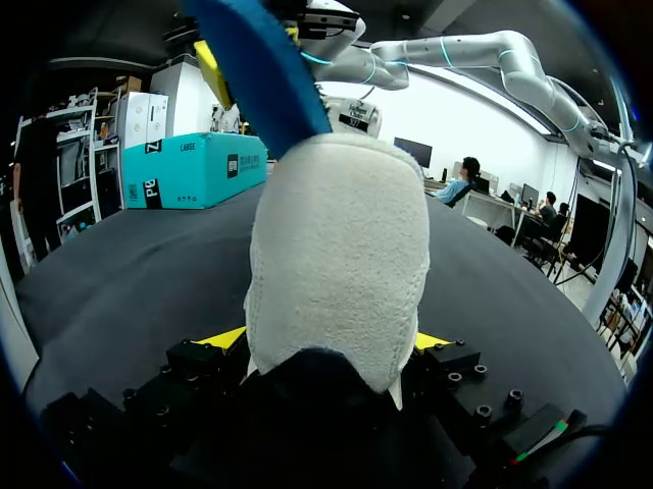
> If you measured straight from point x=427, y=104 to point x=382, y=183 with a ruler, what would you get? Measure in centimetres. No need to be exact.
362 cm
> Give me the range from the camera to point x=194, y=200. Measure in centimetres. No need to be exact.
37 cm
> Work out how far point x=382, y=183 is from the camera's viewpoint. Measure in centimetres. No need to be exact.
6 cm
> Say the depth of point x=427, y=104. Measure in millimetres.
2479 mm
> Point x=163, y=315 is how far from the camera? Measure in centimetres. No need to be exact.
13 cm
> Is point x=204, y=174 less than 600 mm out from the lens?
yes
